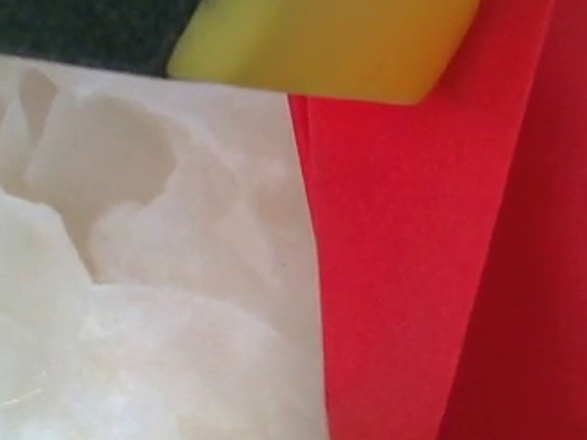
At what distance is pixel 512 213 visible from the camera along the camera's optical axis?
10.3cm

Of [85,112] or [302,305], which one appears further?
[85,112]

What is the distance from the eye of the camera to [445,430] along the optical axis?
0.321ft

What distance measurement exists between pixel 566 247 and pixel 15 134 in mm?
99

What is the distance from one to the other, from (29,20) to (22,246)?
0.096 metres

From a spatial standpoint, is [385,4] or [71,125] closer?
[385,4]

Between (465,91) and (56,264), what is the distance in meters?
0.074

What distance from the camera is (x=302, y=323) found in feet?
0.361

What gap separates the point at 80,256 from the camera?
125 millimetres

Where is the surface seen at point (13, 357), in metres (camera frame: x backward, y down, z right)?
(-0.123, 0.023, -0.045)

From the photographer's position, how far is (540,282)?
100mm

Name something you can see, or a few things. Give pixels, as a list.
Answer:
- red paper (418,282)

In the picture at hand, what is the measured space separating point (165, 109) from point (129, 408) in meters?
0.051

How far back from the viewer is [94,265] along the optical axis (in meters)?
0.123

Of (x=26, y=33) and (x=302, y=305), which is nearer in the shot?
(x=26, y=33)

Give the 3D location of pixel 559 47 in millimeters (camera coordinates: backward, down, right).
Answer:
(-109, -28, 42)

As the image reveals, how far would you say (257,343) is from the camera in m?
0.111

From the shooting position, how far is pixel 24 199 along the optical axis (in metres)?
0.131
